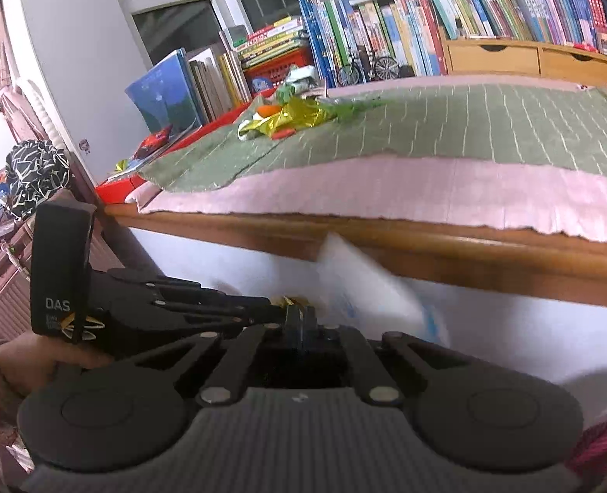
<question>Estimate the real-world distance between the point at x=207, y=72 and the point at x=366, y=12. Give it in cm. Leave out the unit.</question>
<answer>45.0</answer>
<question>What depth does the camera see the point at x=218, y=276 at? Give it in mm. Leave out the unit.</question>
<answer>525</answer>
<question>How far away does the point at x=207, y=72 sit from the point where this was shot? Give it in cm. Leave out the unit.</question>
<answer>63.8</answer>
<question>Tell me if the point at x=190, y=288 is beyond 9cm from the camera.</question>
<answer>yes</answer>
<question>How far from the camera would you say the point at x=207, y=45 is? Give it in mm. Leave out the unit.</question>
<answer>818</answer>
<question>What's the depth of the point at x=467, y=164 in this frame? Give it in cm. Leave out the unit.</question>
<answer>21.6</answer>
